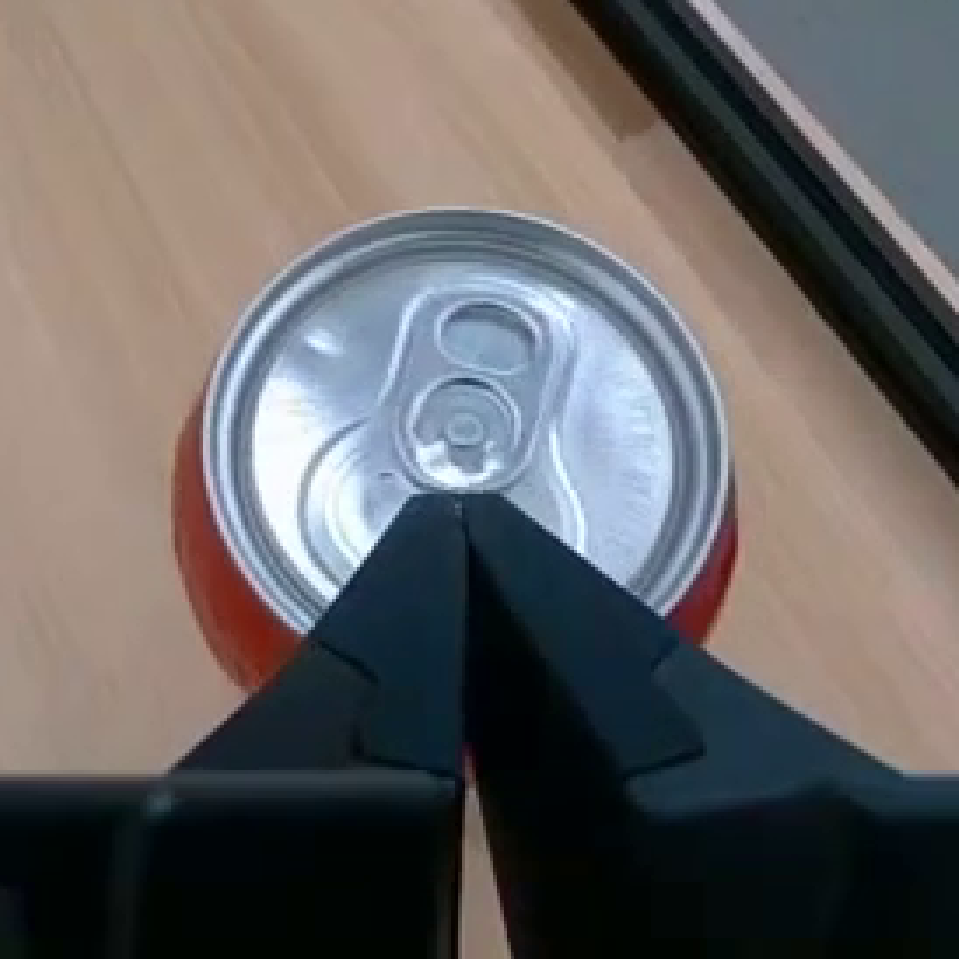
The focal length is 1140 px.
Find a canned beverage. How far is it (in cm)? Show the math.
Location: (460, 358)
Edges: (175, 467), (717, 408)
Size in the image = √((717 − 175)² + (467 − 408)²) = 545 px
Real size ≈ 6.2 cm
Depth = focal length × real size / size in the image = 1140 × 6.2 / 545 = 13.0 cm
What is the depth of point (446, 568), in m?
0.087
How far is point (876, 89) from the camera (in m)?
1.438
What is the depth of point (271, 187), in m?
0.280
